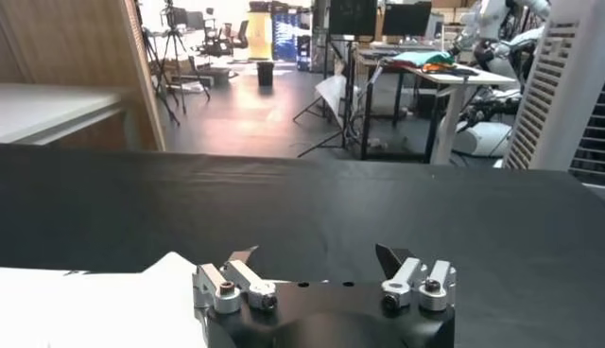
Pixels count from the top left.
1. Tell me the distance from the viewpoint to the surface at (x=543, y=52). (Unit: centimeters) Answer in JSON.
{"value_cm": 107.9}
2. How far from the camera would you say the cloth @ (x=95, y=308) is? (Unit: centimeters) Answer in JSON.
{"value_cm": 28.1}
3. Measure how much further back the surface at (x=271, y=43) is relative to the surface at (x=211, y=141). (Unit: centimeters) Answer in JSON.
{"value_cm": 324.9}
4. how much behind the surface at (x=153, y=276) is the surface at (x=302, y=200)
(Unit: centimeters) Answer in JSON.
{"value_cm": 15.2}
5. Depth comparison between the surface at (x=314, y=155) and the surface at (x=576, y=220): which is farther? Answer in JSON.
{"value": "surface at (x=314, y=155)"}
